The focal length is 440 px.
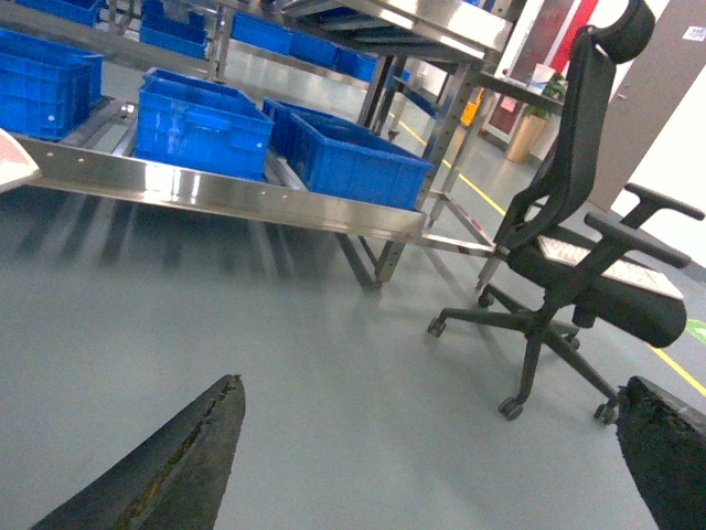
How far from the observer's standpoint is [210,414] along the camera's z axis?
0.275 ft

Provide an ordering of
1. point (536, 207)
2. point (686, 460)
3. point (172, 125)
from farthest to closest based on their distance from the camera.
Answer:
point (536, 207)
point (172, 125)
point (686, 460)

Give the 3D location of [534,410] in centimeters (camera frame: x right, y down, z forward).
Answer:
(54.7, 43.5, 140.0)

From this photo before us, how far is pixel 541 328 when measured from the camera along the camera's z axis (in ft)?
4.75

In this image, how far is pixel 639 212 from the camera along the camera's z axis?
151.3 centimetres

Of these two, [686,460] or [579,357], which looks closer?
[686,460]

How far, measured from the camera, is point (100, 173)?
3.516 ft

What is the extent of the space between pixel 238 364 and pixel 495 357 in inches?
35.70

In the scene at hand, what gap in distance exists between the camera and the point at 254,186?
47.30 inches

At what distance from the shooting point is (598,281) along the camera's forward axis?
1236mm

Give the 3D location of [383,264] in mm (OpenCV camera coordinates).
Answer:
(79, -37, 1689)

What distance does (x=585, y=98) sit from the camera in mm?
1203

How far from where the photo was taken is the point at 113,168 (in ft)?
3.52

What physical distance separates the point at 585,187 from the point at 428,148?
0.49 meters

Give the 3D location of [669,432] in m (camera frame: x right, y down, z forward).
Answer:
(0.055, 0.028, 0.078)

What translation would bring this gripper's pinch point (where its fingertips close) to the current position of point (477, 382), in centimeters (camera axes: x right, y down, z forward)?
(35.6, 32.4, 130.6)

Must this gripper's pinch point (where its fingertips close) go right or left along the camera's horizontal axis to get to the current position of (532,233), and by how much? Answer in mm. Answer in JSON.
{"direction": "right", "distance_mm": 488}

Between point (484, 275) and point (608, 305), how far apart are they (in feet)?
2.51

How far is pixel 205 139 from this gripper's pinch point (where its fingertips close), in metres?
1.20

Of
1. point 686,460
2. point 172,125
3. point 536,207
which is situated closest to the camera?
point 686,460

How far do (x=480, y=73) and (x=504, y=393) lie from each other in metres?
0.99

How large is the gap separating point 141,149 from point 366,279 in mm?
882

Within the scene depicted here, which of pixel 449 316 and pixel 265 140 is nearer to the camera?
pixel 265 140

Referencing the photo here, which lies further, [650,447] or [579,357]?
[579,357]

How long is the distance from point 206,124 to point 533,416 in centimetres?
127.6

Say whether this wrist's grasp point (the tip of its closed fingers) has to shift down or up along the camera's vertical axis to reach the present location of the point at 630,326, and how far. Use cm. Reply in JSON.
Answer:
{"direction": "down", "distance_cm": 12.5}

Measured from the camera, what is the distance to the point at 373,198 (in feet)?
4.49
